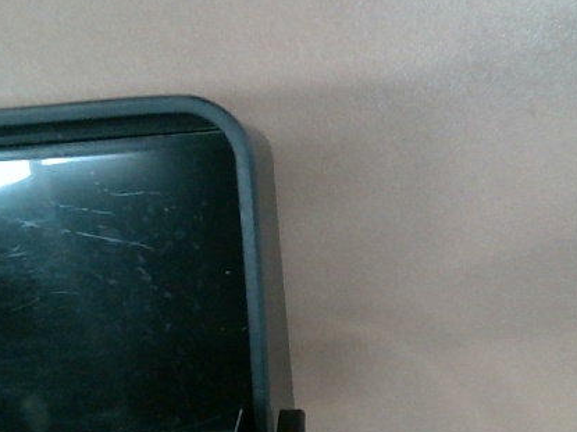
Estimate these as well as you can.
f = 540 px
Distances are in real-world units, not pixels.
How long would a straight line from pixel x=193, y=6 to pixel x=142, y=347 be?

13.7 cm.

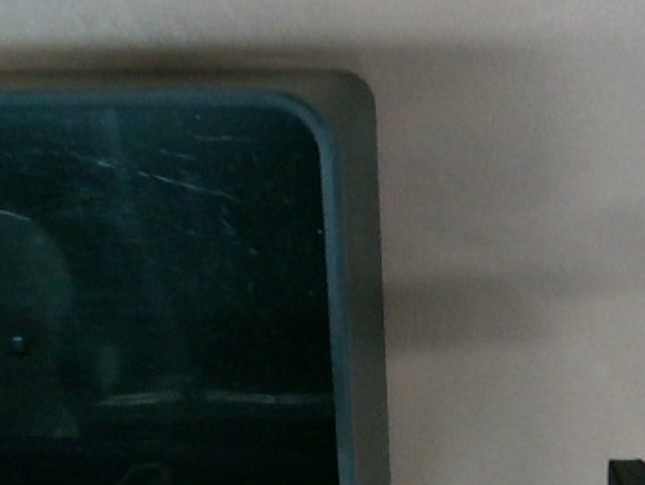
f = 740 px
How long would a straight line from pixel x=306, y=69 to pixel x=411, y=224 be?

6.6 cm.

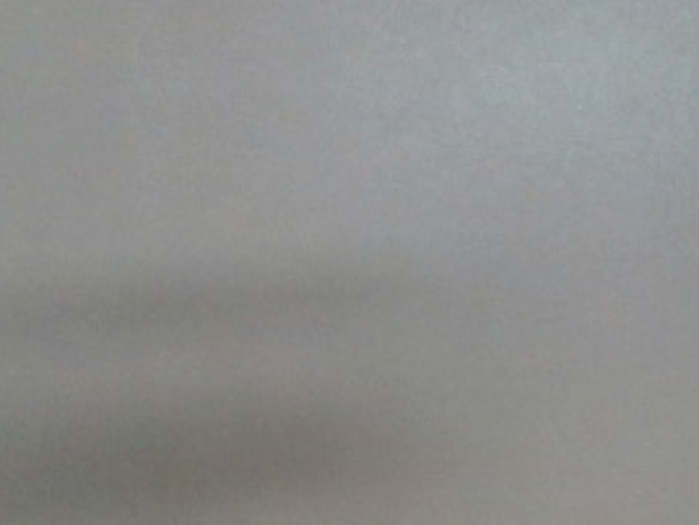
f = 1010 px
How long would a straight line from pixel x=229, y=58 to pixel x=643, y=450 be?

34.1 cm.

